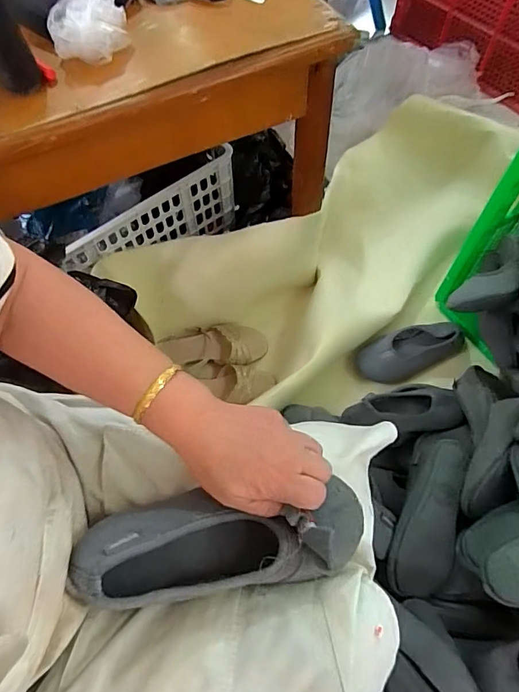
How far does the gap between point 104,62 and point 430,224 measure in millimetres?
798

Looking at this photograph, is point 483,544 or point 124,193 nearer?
point 483,544

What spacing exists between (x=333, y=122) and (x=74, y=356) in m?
1.117

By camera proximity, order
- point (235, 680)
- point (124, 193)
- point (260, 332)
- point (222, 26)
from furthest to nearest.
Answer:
point (260, 332) > point (124, 193) > point (222, 26) > point (235, 680)

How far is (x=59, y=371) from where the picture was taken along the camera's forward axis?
36.8cm

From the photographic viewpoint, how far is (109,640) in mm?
368

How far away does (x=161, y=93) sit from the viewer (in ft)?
1.718

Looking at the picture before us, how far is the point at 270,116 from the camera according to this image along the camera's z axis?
0.620 m

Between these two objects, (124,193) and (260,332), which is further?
(260,332)

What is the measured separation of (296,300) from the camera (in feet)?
3.365

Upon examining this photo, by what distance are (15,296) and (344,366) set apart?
72.9cm

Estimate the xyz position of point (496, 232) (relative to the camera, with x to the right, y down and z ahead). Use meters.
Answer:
(0.444, -0.216, 0.850)

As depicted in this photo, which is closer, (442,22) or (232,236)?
(232,236)

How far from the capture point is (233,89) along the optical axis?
552mm

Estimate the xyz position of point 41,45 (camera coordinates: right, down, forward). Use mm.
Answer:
(-288, -399, 558)

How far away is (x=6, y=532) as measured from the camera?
29.8 centimetres

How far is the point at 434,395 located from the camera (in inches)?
34.00

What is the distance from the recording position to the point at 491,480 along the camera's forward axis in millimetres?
704

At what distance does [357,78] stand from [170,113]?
2.926ft

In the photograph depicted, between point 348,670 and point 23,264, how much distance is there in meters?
0.396

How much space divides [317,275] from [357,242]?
0.440 ft

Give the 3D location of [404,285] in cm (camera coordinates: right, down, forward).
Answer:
(32.0, -13.9, 100.2)

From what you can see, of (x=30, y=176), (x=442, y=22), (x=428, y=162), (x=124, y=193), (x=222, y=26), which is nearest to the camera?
(x=30, y=176)
